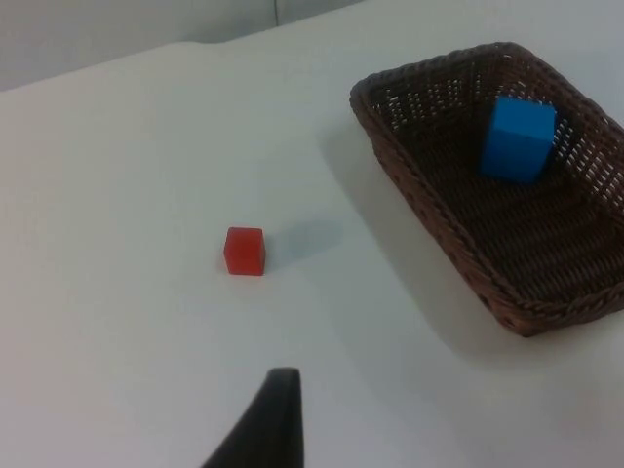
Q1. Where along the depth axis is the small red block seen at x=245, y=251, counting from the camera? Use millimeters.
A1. 478mm.

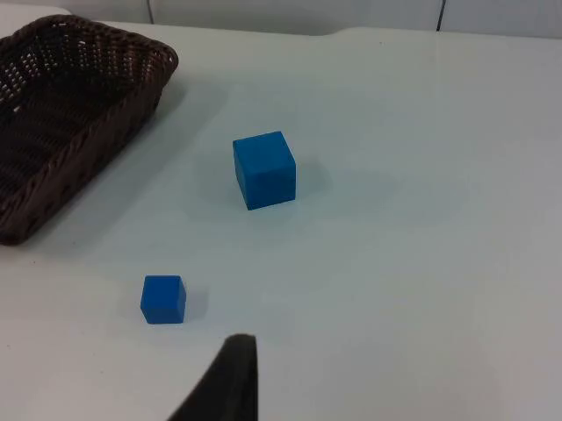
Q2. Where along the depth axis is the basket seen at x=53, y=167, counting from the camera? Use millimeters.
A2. 467mm.

